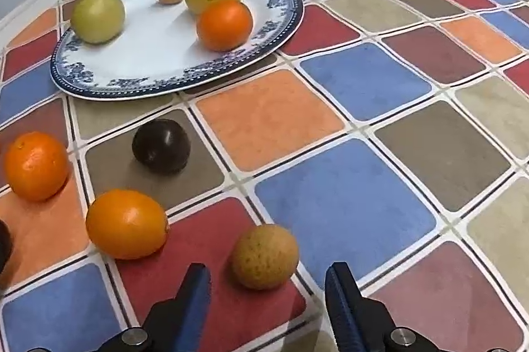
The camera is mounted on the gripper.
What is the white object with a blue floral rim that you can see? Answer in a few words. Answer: A plate
Please tell me the depth of the round speckled brown fruit near 263,257 as seen from the camera. (in cm) Digits only. Answer: 12.8
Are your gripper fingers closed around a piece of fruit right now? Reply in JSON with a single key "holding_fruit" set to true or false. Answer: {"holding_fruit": false}
Not the length, the width: how wide is the round speckled brown fruit near 263,257? (in cm) Digits only. Answer: 2.8
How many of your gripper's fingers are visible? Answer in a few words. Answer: Two fingers
